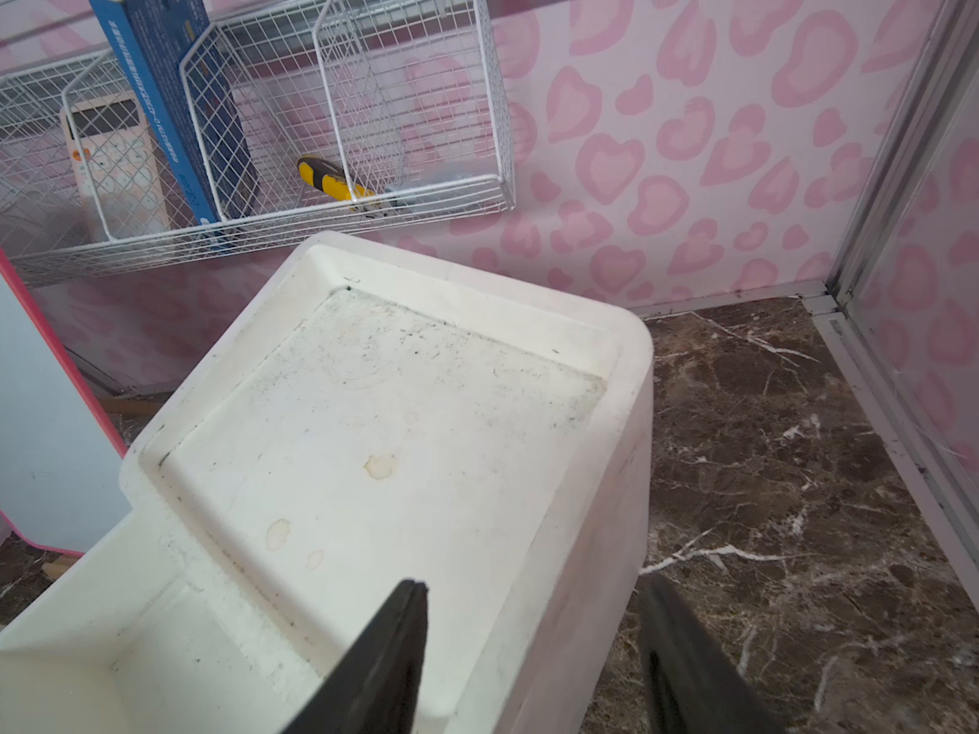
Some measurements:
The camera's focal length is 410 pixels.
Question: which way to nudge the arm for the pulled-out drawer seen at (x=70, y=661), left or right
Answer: left

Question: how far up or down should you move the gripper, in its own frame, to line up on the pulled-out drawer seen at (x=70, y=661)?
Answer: 183 millimetres down

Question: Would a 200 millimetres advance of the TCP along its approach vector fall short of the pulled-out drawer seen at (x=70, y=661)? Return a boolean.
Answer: false

